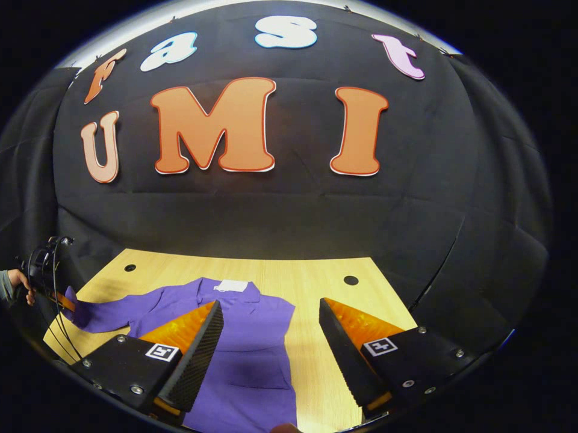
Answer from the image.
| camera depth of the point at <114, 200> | 49.3 centimetres |
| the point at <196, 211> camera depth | 55.7 centimetres |
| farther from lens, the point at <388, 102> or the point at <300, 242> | the point at <300, 242> |
